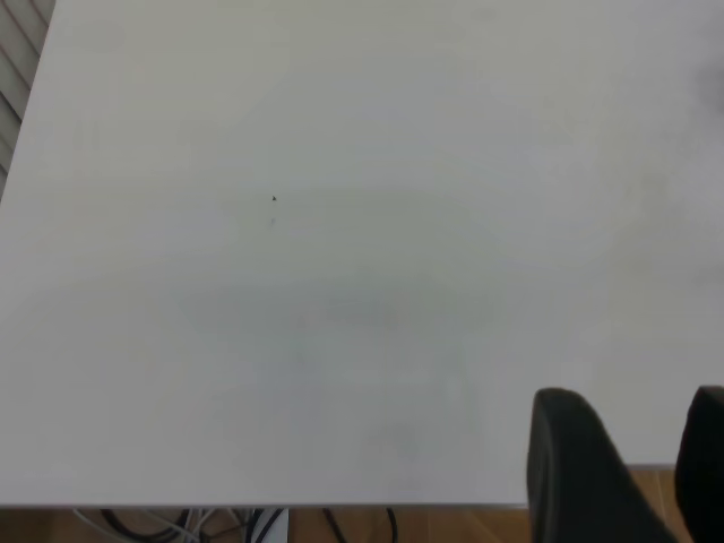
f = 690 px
Weighing the spot at 62,93 against the spot at 471,387 for camera distance, the nearer is the spot at 471,387.
Taking depth into account, the spot at 510,242 and the spot at 551,260 are 33 millimetres apart.
Taking depth into account, the spot at 263,279 and the spot at 50,283 are 159 millimetres apart.
The camera is separated from the spot at 263,279 by 522 millimetres.
The camera sees the spot at 510,242 at a depth of 534 millimetres.
From the viewpoint of this photo, the spot at 551,260 is 526 millimetres away.
